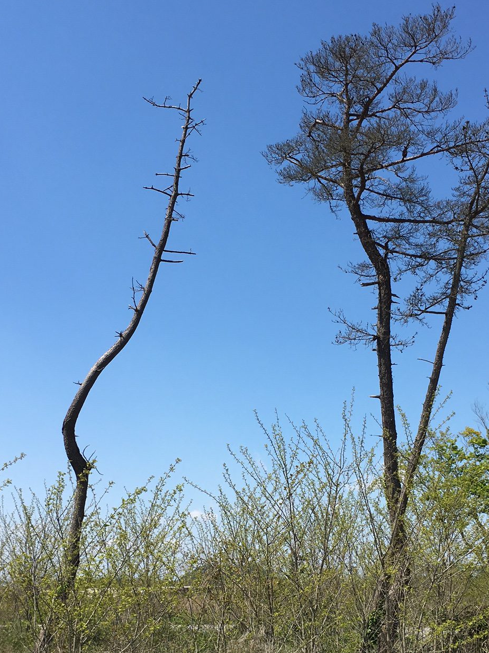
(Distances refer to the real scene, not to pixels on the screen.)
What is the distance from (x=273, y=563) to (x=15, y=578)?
3.31 meters

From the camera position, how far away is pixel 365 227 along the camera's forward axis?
13.3 m

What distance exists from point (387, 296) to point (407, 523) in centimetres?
478

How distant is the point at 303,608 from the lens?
8660 mm

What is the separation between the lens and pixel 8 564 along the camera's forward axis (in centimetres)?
710

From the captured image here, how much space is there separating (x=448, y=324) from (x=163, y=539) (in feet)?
25.3

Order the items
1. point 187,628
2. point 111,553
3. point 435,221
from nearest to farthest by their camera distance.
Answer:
point 111,553 → point 187,628 → point 435,221

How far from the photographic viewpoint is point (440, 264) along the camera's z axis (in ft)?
44.5

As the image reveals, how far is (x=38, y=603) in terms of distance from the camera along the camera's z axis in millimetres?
7485

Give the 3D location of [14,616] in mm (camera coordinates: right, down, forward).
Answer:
(-3555, 4492, 10506)

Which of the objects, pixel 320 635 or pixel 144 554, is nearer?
pixel 144 554

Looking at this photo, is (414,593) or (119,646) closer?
(119,646)

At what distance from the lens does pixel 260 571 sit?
28.5 ft

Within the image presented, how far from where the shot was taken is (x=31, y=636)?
867 centimetres

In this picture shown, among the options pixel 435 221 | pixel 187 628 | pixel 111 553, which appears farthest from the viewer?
pixel 435 221

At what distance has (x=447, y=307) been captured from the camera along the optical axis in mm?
13205

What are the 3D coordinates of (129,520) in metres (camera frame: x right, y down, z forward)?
(-1.25, 2.11, 7.38)

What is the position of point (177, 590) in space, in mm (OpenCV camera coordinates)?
(-787, 3111, 7924)

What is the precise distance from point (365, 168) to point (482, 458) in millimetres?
6554

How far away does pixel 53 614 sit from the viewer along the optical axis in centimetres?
661

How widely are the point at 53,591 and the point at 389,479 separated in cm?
605

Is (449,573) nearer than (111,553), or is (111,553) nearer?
(111,553)

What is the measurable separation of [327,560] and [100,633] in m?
3.22
